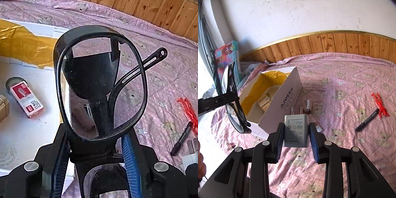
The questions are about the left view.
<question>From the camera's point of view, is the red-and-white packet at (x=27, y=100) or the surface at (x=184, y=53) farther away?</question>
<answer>The surface at (x=184, y=53)</answer>
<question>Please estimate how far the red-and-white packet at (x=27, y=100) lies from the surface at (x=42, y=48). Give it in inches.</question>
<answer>Around 5.0in</answer>
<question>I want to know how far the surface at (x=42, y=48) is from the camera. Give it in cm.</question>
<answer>Around 41.8cm</answer>
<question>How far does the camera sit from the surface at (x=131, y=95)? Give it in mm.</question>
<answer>Around 113mm</answer>
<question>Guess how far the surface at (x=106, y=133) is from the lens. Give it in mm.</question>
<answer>Around 110mm</answer>
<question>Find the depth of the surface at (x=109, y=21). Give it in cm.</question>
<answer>Around 72.6cm</answer>
